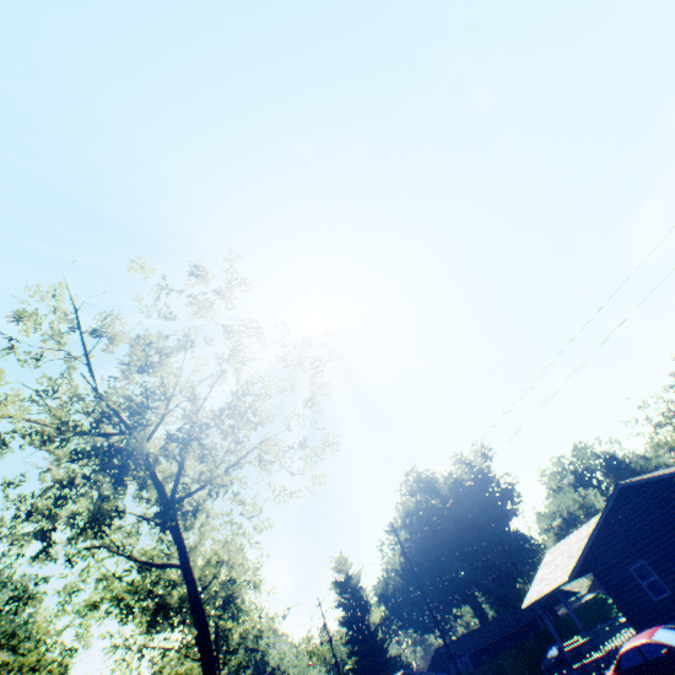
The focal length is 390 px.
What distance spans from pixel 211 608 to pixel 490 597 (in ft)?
229

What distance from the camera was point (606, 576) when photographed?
21.8m

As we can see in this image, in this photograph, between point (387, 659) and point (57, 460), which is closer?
point (57, 460)

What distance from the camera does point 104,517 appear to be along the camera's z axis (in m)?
19.7

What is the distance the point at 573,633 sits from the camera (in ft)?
146

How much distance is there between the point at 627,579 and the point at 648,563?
158 centimetres

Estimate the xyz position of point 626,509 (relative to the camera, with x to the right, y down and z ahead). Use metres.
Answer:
(15.62, 9.38, 21.12)

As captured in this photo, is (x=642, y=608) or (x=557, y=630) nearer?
(x=642, y=608)

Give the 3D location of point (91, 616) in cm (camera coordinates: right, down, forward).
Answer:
(-3070, 3505, 5080)

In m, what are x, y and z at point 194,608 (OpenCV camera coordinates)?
(-5.89, 11.23, 16.68)

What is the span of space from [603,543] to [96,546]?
26.2m

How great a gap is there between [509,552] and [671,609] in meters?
50.8

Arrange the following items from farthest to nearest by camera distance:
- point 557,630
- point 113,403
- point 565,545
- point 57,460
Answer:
point 557,630, point 565,545, point 57,460, point 113,403

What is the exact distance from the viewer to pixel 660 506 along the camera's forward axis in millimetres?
19833

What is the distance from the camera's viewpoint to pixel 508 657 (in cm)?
3978

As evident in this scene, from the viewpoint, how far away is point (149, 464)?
56.7 ft

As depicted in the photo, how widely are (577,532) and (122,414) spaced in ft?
99.5

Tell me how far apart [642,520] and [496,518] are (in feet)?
161

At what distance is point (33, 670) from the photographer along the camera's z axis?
49261 millimetres

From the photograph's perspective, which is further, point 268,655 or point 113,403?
point 268,655

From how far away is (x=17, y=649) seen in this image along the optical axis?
4666cm

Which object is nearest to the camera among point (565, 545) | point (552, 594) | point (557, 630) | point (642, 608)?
point (642, 608)

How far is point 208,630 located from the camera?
54.0ft
